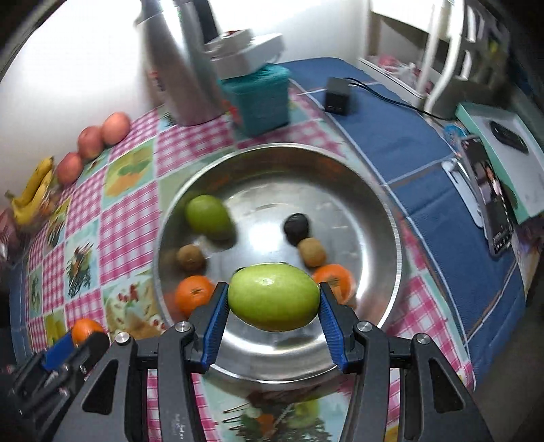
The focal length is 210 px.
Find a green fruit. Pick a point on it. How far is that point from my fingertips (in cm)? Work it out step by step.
Where the fingertips would meet: at (272, 291), depth ≈ 12.9 cm
Green fruit: at (271, 296), depth ≈ 9.7 cm
Ahead = object depth − fingertip depth = 9.7 − 12.9 = -3.2 cm
Right of the fingertips ≈ -0.1 cm
Down from the fingertips ≈ -0.6 cm
Straight-line distance = √(ahead² + right² + down²) = √((-3.2)² + (-0.1)² + (-0.6)²) = 3.3 cm
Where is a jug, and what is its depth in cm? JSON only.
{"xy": [178, 65], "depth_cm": 20.3}
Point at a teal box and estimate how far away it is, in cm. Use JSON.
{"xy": [257, 97], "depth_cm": 21.0}
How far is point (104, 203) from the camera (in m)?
0.263
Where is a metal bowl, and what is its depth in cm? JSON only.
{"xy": [267, 183], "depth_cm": 23.1}
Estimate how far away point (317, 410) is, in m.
0.129
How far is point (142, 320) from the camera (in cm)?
18.9
